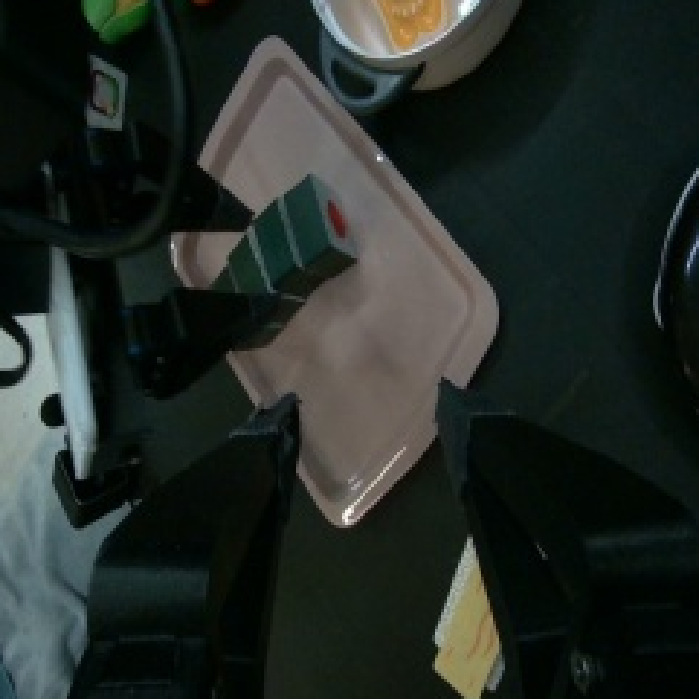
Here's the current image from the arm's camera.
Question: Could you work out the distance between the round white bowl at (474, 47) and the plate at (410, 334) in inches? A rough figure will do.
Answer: approximately 5 inches

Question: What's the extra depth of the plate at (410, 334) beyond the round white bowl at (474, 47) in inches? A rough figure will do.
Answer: approximately 2 inches

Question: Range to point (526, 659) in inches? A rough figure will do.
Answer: approximately 4 inches

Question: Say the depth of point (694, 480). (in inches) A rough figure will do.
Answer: approximately 8 inches

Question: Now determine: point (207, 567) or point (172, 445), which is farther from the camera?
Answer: point (172, 445)

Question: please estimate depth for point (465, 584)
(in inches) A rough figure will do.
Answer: approximately 9 inches

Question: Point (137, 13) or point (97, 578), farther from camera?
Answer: point (137, 13)

